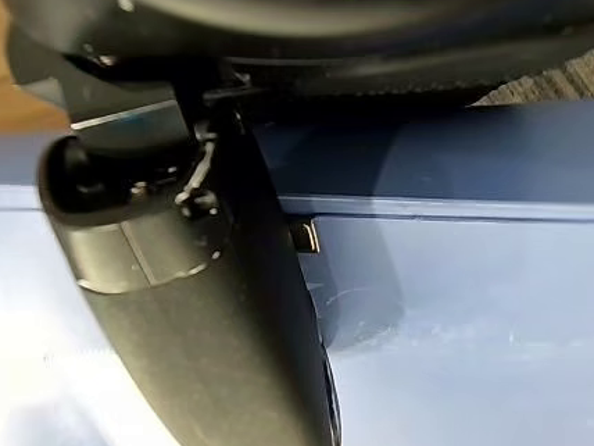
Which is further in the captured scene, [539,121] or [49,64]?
[539,121]

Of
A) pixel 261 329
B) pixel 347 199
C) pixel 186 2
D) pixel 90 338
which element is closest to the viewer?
pixel 186 2

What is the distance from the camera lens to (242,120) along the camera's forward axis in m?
0.07

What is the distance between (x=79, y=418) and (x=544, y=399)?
0.16 m

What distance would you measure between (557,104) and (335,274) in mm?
78

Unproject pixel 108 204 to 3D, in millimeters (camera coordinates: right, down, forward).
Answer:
(-26, -3, 60)

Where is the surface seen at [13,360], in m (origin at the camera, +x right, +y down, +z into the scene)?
(-0.089, 0.043, 0.136)

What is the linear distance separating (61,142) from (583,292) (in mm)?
114

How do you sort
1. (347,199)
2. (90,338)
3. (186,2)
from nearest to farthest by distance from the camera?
(186,2)
(347,199)
(90,338)

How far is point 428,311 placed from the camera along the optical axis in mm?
106

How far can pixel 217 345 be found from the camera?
0.07 metres

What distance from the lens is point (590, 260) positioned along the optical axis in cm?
9.2

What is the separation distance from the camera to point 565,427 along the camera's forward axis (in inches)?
5.41

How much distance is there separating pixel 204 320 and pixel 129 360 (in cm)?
1.5

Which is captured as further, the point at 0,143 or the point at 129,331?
the point at 0,143

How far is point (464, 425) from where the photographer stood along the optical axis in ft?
0.47

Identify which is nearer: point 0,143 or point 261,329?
point 261,329

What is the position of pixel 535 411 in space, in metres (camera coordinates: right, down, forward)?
(0.078, 0.062, 0.133)

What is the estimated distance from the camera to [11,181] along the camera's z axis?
9.9cm

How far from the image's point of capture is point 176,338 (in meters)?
0.07

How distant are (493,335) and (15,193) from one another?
12.4 centimetres

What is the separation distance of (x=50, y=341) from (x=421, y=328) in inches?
4.29

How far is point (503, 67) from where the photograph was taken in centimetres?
5.8
